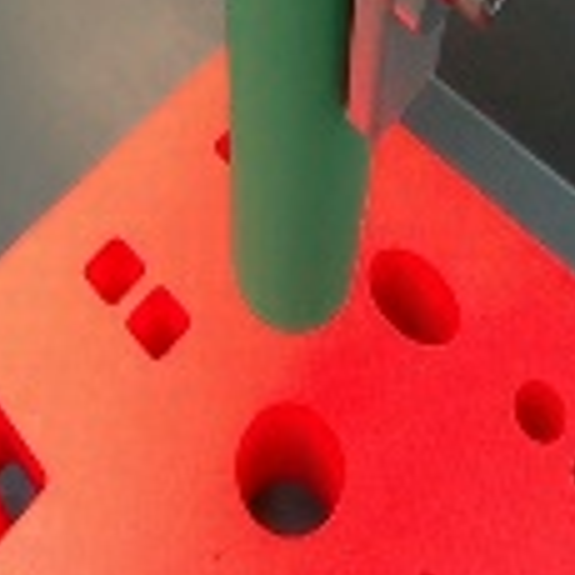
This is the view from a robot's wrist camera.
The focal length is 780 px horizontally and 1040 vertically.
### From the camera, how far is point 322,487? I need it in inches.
11.6 in, roughly.

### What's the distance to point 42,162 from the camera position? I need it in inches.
Maybe 14.6 in.

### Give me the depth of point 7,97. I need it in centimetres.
Close to 38.7 cm.

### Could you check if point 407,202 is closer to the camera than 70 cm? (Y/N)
Y

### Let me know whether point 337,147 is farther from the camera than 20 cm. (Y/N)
N

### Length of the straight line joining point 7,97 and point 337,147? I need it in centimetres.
Approximately 28.7 cm.

